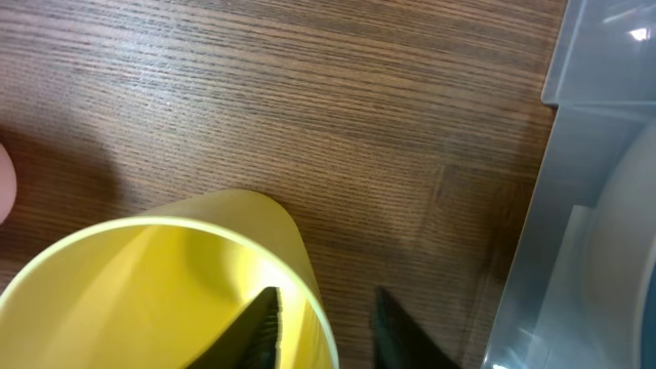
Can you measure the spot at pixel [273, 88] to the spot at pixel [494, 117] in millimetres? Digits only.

101

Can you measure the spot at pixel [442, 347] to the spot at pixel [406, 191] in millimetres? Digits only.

86

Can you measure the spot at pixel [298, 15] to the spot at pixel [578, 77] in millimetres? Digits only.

125

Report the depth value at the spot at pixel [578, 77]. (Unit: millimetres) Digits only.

144

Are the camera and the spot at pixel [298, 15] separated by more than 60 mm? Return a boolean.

true

